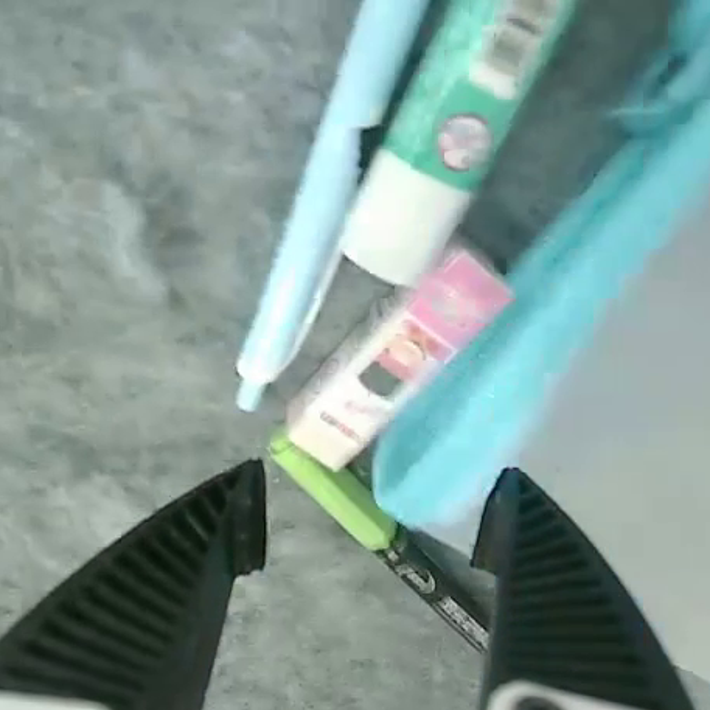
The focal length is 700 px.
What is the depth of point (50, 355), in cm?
16.7
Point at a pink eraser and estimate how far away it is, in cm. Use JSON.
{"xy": [396, 358], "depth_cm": 15.1}
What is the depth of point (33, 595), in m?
0.20
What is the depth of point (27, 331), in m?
0.16
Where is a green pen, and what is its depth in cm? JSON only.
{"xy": [334, 490], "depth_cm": 17.2}
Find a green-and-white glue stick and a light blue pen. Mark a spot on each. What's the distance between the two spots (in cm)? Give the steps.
Green-and-white glue stick: at (451, 126), depth ≈ 12.7 cm
Light blue pen: at (319, 204), depth ≈ 14.4 cm
Offset in the image plane ≈ 2.6 cm
Depth offset = 14.4 - 12.7 = 1.7 cm
Straight-line distance = sqrt(offset in the image plane^2 + depth offset^2) = sqrt(2.6^2 + 1.7^2) = 3.1 cm
